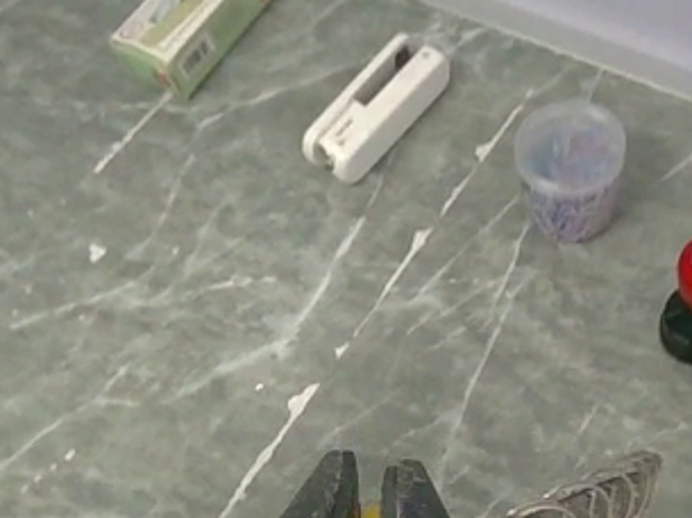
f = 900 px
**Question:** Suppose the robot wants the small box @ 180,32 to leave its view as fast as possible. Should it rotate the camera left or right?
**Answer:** right

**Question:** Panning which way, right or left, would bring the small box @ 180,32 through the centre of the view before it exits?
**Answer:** left

